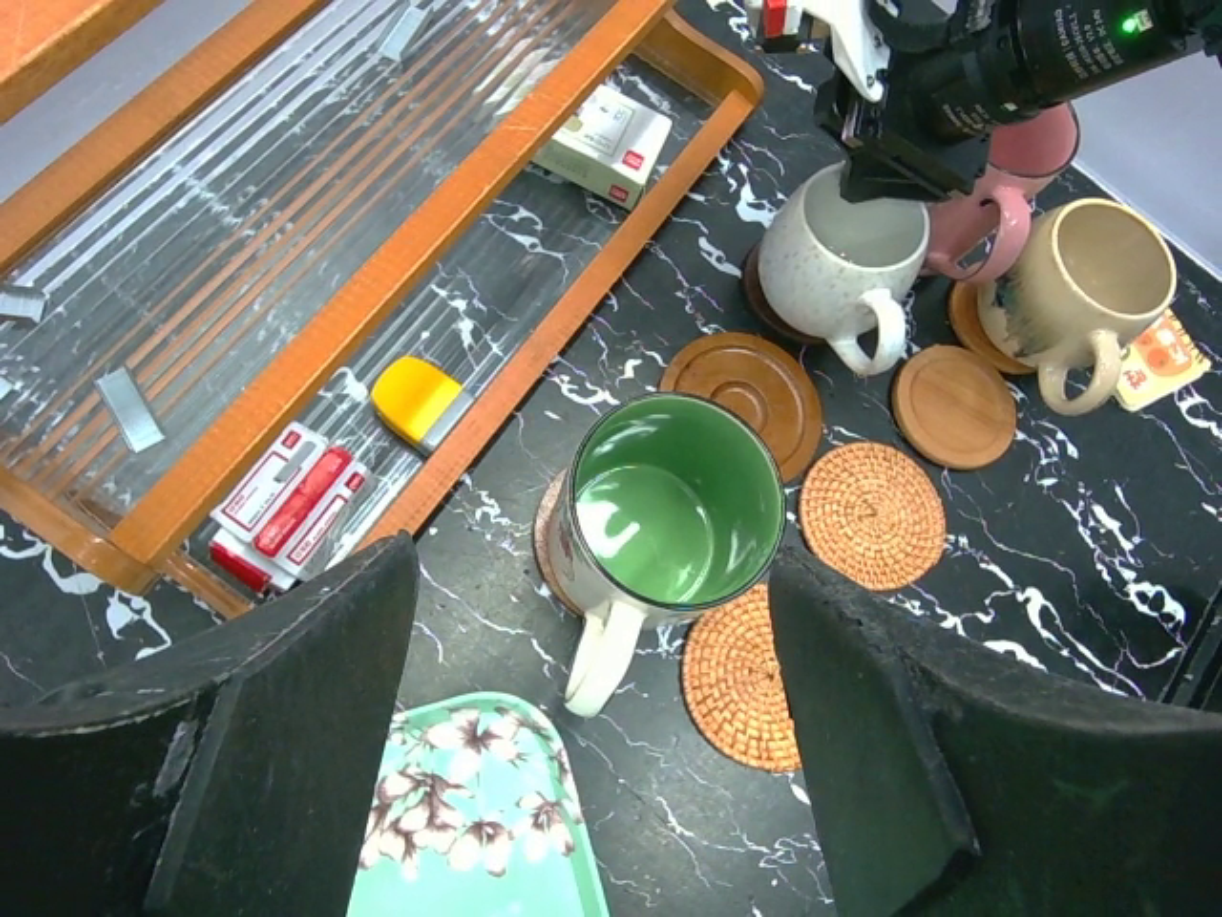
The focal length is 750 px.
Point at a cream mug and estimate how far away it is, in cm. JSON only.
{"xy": [825, 258], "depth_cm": 42.4}
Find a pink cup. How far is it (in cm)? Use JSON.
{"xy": [1033, 151], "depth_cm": 42.8}
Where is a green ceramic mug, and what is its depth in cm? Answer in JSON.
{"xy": [669, 520], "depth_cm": 44.1}
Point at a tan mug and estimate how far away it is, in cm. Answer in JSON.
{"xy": [1104, 266], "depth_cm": 48.7}
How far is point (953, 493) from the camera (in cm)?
49.7
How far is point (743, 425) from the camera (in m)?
0.351
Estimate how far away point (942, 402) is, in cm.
50.9
